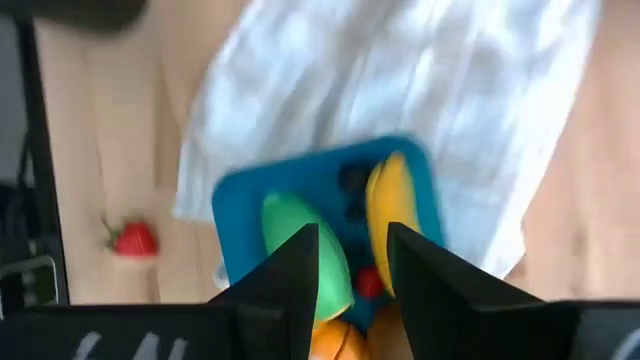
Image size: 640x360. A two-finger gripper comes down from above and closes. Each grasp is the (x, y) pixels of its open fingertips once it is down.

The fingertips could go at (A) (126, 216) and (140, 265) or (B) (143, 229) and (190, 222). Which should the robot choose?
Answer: A

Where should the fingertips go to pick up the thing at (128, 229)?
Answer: [[131, 212], [147, 269]]

